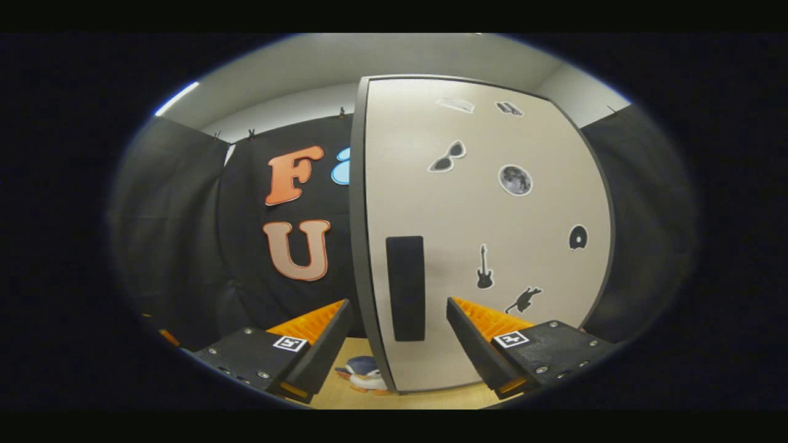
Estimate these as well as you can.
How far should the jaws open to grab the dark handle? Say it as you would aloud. Four centimetres
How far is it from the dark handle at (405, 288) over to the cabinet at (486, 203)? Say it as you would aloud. Fourteen centimetres
